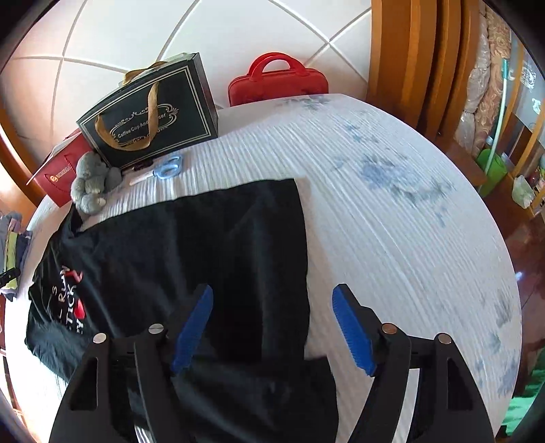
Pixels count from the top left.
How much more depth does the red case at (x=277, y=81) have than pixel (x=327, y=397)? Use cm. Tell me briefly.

That's about 32.6 cm.

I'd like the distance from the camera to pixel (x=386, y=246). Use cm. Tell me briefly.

Somewhere near 22.6 cm.

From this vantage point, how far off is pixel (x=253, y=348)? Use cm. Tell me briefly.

I'd estimate 18.0 cm.

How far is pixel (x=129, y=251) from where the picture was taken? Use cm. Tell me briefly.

About 26.1 cm from the camera.

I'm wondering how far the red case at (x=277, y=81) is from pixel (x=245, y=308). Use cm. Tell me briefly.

My estimate is 55.6 cm.

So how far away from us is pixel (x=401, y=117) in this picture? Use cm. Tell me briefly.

Somewhere near 57.6 cm.

